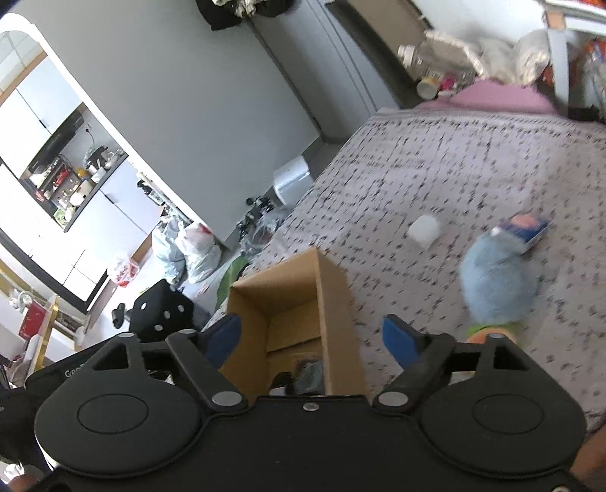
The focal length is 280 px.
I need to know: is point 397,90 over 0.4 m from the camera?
yes
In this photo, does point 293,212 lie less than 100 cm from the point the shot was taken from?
yes
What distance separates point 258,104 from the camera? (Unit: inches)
about 54.1 in
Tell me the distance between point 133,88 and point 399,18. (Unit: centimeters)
about 112.7 cm
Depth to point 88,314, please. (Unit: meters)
about 2.218 m
